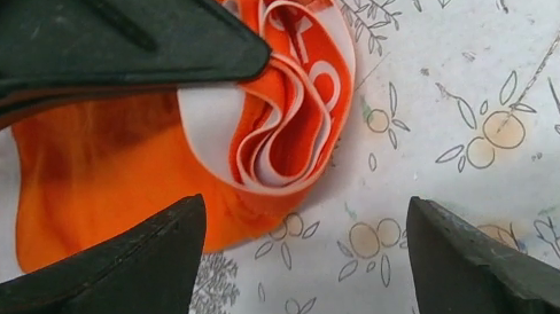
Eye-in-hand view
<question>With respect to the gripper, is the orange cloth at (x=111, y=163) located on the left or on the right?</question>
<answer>Confirmed: left.</answer>
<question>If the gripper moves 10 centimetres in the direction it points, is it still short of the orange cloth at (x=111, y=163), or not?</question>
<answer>no</answer>
